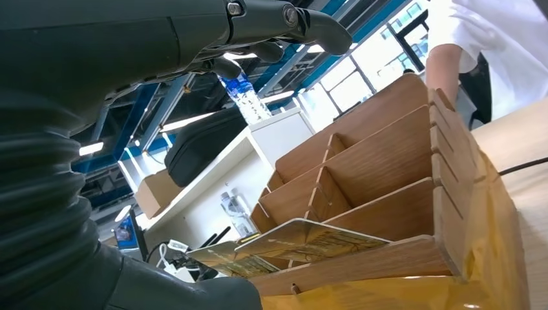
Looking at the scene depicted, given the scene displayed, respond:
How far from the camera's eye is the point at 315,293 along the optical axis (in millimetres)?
171

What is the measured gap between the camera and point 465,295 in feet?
0.375

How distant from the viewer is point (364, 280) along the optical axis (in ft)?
0.474
